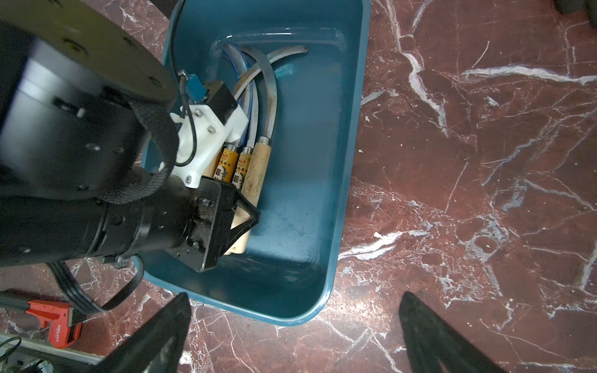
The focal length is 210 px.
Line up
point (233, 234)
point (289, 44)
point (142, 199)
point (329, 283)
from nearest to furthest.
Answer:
point (142, 199) < point (329, 283) < point (233, 234) < point (289, 44)

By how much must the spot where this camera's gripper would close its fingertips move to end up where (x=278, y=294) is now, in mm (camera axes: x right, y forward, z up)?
(-17, 138, -64)

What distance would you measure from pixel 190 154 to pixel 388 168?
0.736 ft

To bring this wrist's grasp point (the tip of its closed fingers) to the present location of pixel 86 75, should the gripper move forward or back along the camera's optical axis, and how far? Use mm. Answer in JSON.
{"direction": "back", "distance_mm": 26}

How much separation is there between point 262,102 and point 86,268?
1.309 ft

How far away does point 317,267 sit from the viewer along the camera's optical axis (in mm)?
263

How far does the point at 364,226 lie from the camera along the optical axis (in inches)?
10.39

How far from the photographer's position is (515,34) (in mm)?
246

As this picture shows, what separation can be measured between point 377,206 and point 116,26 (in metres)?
0.268

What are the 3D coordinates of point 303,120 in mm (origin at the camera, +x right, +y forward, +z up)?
(15, 289, 81)

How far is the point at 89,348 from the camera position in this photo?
1.126ft

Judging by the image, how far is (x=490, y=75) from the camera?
9.75 inches

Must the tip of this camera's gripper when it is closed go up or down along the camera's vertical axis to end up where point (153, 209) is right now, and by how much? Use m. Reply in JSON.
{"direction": "up", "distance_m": 0.034}

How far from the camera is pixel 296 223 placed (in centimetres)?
27.9

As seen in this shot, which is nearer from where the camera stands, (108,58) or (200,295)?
(108,58)

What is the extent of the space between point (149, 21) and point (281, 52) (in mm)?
274

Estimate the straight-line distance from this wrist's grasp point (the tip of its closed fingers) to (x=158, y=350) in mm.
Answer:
53

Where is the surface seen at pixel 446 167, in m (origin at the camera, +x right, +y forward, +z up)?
(0.183, 0.249, 0.018)

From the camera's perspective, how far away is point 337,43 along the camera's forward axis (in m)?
0.288

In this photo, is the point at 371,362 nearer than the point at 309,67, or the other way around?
the point at 371,362

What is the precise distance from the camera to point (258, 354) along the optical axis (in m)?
0.280

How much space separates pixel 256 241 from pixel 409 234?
19.6 cm

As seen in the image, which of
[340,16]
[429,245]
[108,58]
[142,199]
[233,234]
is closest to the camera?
[108,58]

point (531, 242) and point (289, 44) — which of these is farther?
point (289, 44)

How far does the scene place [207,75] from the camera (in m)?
0.324

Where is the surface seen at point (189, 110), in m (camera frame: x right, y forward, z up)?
(-0.087, 0.176, 0.057)

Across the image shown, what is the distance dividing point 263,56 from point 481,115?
287 millimetres
